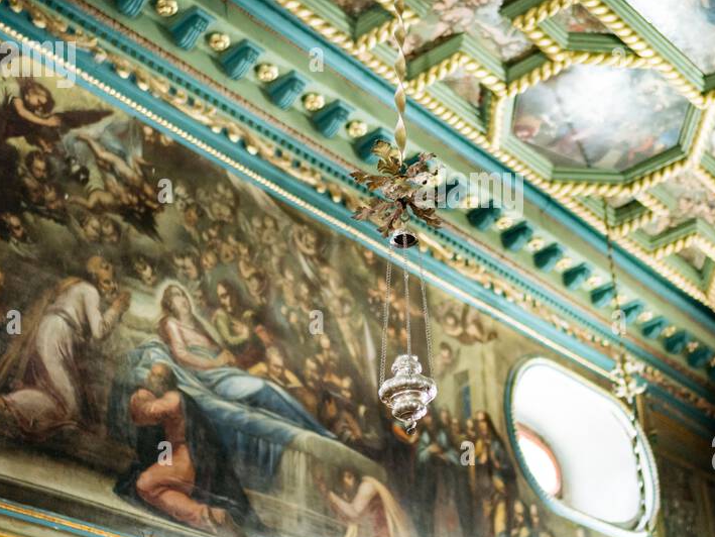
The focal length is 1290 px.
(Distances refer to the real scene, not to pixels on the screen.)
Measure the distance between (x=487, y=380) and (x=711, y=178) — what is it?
318 centimetres

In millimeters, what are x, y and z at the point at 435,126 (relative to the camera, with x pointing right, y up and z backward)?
(743, 1357, -12267)

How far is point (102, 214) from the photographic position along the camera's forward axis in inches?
372

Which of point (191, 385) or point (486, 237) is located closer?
point (191, 385)

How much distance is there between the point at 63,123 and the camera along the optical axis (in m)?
9.55

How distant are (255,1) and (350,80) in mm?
1198

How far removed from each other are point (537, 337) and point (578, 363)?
77cm

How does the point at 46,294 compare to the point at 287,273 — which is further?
the point at 287,273

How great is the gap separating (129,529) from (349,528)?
2105mm

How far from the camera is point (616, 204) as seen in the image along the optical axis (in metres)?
13.6

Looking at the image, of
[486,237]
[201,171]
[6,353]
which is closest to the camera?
[6,353]

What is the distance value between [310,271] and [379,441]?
154 centimetres

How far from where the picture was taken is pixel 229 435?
9.44 meters

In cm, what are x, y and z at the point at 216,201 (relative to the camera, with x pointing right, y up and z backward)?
(-112, 54, -1037)

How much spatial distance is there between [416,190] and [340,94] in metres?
6.24

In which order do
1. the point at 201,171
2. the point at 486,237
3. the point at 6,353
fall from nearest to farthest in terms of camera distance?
the point at 6,353 → the point at 201,171 → the point at 486,237

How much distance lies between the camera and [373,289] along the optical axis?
11.4 metres

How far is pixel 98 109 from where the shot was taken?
32.3 feet

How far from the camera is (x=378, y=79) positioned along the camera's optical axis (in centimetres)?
1167

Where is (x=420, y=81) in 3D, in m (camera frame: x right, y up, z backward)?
(0.55, 1.66, -11.37)

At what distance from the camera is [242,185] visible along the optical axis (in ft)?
35.0

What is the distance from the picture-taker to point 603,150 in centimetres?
1289

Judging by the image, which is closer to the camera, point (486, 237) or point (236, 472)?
point (236, 472)
